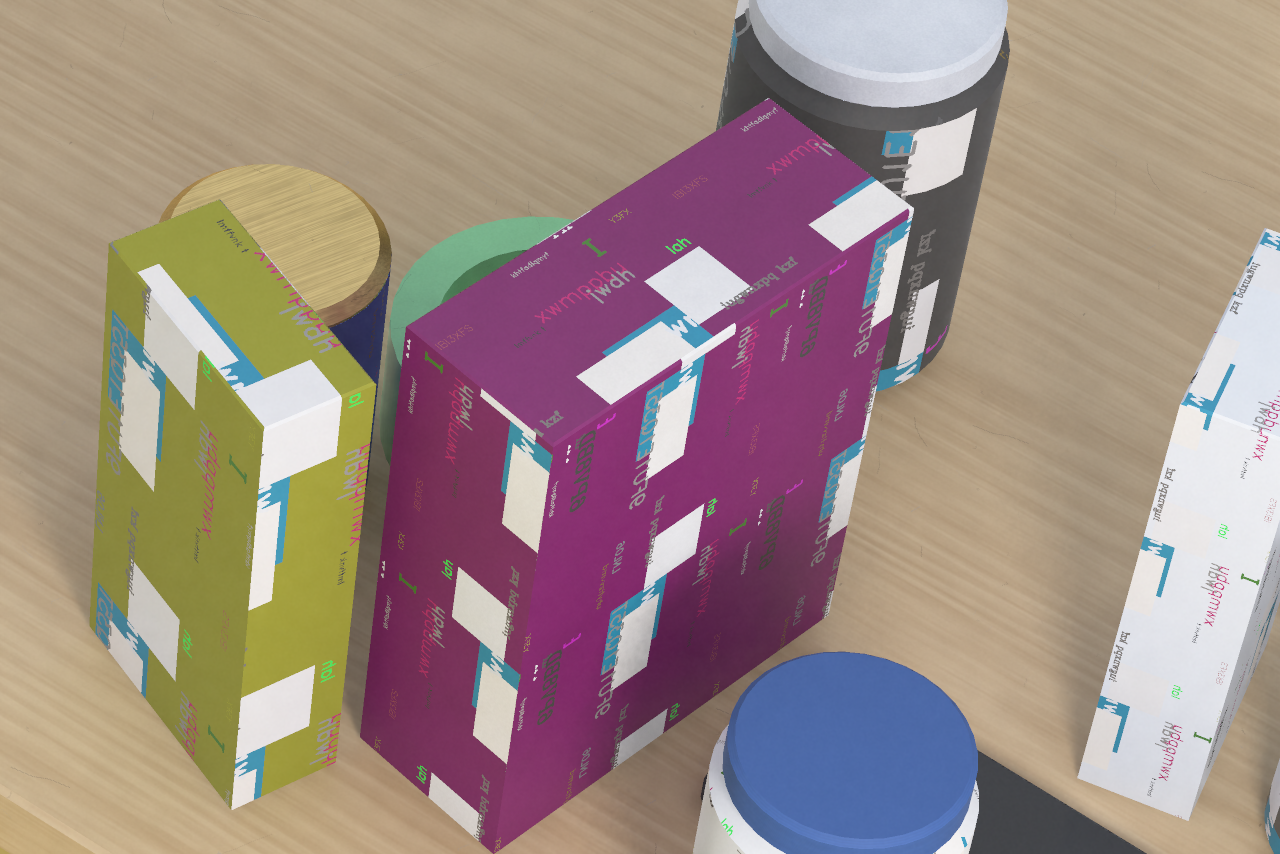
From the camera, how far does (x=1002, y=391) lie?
175.9cm

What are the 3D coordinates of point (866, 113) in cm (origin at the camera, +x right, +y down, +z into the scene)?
(7.2, -10.0, 164.9)

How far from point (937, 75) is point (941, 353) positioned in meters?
0.153

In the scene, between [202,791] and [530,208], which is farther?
[530,208]

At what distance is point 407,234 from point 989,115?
8.69 inches

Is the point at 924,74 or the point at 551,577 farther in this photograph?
the point at 924,74

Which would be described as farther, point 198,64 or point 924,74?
point 198,64

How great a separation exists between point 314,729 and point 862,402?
197 mm

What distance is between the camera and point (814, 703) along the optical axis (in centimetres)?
149.5

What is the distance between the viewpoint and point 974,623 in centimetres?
168.6

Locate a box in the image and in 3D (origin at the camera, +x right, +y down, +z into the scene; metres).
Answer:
(227, 500), at (-0.120, 0.021, 1.513)

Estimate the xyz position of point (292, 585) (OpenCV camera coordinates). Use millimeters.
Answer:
(-103, 47, 1535)

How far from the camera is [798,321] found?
1532mm

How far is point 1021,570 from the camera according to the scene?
170.4 centimetres

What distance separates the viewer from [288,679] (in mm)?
1569

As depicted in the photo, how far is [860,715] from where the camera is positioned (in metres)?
1.494

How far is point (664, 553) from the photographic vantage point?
1.560 meters

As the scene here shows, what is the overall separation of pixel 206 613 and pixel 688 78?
14.58 inches
